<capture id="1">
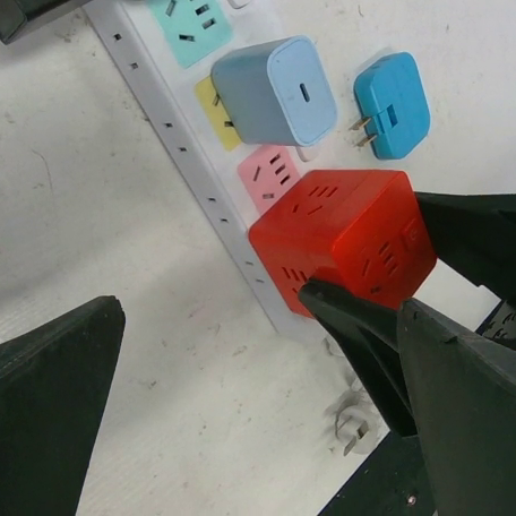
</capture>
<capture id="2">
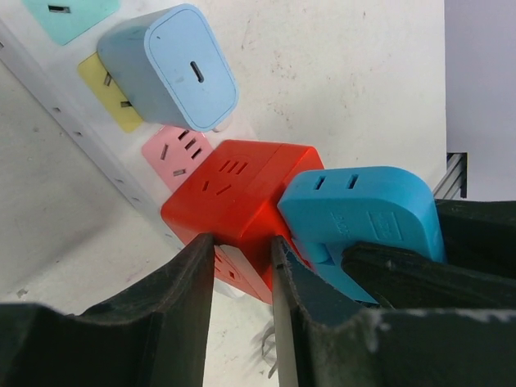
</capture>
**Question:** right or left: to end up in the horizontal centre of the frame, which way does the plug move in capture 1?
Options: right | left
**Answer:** left

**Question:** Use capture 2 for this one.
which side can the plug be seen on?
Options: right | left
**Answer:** left

